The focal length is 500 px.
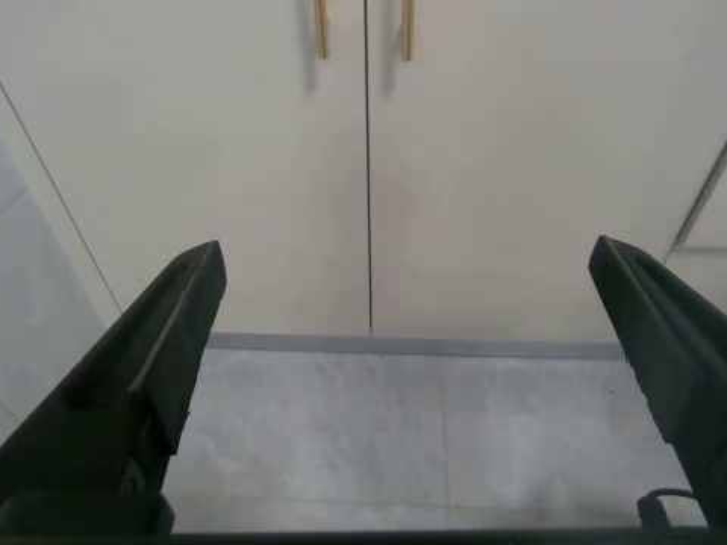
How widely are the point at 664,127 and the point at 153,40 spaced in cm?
50.0

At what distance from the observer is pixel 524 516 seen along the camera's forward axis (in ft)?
2.231

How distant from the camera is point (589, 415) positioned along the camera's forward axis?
783 mm

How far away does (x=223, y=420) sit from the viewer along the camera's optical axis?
30.82 inches

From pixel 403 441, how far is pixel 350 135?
47.5 cm

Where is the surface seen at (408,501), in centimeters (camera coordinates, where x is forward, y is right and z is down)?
(69.5, 6.4, 32.5)

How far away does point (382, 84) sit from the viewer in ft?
1.558

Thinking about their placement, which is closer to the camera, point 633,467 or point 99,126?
point 99,126

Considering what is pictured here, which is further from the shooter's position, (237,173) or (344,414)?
(344,414)

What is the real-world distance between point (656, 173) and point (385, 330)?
1.304 feet

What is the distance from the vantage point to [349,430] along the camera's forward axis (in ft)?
2.521

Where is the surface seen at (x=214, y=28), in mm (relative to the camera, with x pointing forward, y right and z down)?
(452, -135, -222)

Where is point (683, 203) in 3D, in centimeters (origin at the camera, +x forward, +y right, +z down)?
(54.0, 35.7, -7.7)

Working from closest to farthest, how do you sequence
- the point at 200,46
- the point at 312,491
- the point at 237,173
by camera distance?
1. the point at 200,46
2. the point at 237,173
3. the point at 312,491

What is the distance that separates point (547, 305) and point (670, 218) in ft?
0.590

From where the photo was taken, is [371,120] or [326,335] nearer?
[371,120]

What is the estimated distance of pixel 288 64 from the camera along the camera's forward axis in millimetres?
468

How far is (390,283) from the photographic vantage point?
0.651m

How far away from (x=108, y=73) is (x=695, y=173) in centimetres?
60.9

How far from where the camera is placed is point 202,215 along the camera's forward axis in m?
0.595

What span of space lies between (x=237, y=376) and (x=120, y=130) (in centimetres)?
44.9

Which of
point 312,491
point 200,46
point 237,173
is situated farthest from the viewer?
point 312,491

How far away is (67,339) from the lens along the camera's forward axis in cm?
66.2
